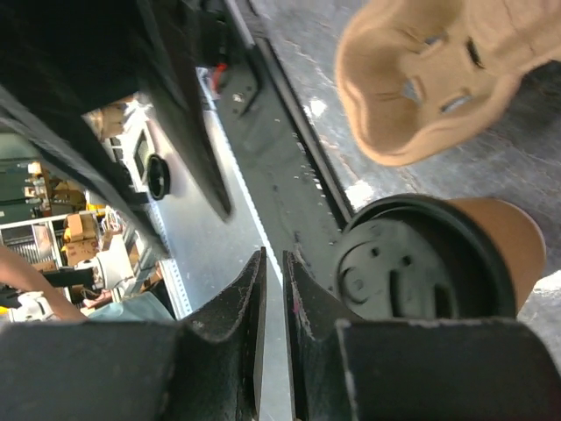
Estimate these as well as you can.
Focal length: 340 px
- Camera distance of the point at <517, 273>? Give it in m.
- around 0.143 m
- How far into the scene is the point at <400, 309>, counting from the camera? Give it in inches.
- around 6.1 in
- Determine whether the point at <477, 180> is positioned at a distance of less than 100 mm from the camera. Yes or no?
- no
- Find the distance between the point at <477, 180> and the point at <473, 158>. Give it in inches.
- around 0.6 in
